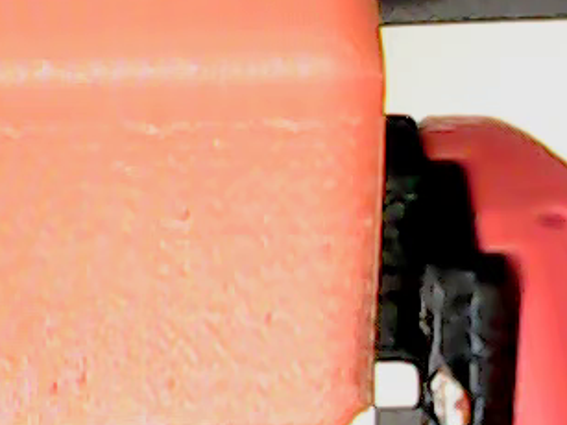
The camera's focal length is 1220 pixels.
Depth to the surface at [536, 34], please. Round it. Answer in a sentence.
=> The distance from the camera to the surface at [536, 34] is 6 cm.
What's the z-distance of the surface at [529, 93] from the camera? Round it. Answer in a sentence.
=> The distance from the camera to the surface at [529, 93] comes out to 6 cm.
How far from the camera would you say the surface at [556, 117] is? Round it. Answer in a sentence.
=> Seen from the camera, the surface at [556, 117] lies at a depth of 6 cm.
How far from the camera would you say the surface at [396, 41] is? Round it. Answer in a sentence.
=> The image puts the surface at [396, 41] at a depth of 6 cm.
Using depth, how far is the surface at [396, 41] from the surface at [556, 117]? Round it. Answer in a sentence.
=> As the crow flies, the surface at [396, 41] to the surface at [556, 117] is 1 cm.
